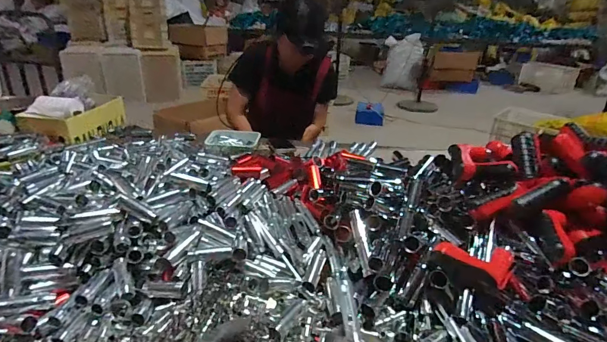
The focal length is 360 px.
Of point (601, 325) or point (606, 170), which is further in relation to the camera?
point (606, 170)

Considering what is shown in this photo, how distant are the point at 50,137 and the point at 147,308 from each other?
90.6 centimetres

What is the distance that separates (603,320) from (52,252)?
80.6cm

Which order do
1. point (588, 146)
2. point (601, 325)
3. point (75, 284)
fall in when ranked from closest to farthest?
point (601, 325) < point (75, 284) < point (588, 146)

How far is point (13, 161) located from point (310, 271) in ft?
2.938

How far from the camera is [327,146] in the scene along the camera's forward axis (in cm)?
127.4

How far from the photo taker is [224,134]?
133.2 cm

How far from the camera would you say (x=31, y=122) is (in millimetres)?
1185

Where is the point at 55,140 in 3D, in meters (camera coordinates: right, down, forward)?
(-0.814, -0.099, 1.189)

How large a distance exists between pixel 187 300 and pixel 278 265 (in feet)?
0.500

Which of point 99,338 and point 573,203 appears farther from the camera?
point 573,203

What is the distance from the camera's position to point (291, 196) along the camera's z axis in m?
0.768

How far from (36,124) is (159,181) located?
2.696 ft

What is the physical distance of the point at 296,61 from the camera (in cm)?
143.7

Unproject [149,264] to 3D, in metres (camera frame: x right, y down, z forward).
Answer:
(-0.249, 0.150, 0.583)

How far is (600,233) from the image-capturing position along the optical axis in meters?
0.613

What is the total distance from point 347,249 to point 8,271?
531 mm

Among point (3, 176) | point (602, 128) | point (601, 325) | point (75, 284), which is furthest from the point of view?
point (602, 128)

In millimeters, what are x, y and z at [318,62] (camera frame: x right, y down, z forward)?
(57, -428, 1428)

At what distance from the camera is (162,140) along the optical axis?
1.152m

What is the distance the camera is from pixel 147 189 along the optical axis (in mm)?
663

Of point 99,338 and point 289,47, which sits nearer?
point 99,338

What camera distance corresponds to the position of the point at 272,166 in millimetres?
817
